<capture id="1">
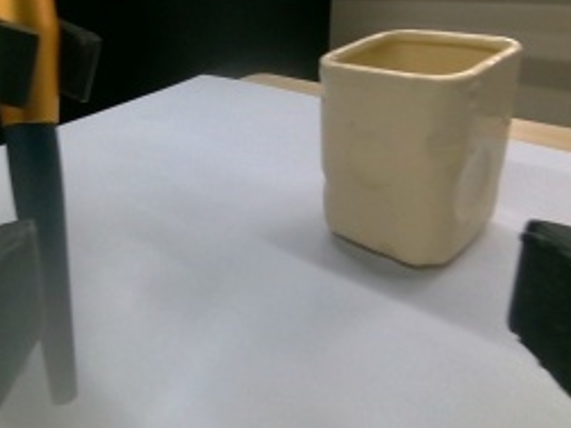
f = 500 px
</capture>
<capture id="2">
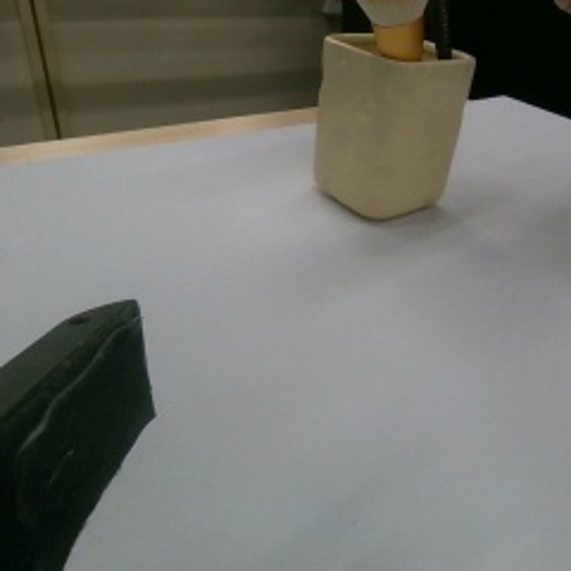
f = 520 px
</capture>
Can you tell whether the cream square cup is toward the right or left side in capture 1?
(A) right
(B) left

(A)

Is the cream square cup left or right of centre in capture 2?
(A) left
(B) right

(B)

